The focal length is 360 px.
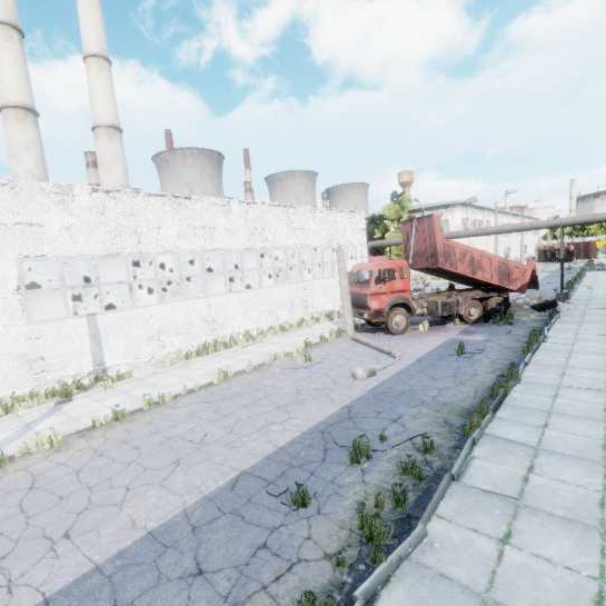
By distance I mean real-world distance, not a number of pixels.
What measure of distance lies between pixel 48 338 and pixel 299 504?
480 inches

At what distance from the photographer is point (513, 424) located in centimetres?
826

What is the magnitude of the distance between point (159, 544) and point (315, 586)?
8.24 ft

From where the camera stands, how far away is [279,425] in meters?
9.11

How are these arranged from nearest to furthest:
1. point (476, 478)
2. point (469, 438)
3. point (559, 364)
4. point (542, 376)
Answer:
1. point (476, 478)
2. point (469, 438)
3. point (542, 376)
4. point (559, 364)

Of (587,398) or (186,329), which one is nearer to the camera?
(587,398)

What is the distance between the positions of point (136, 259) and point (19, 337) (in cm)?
2286

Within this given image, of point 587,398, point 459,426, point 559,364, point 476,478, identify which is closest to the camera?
point 476,478

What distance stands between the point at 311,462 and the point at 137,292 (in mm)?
31487

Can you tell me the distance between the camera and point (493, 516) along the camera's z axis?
18.2ft

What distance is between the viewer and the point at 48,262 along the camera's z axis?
2816cm

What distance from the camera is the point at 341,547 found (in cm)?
478

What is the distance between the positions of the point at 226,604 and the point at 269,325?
18.2 m

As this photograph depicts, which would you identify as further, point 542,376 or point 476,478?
point 542,376

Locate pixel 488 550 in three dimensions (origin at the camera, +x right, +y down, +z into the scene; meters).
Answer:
(2.50, 3.36, 4.91)

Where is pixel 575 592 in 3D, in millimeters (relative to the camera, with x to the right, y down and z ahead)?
(3160, 3372, 4280)

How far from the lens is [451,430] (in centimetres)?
823

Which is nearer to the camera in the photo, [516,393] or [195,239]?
[516,393]

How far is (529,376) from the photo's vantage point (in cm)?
1125

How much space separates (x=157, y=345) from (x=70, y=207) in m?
6.84

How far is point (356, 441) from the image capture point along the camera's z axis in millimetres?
7260

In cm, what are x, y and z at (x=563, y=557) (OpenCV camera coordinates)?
(335, 330, 475)

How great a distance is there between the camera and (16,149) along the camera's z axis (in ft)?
89.6
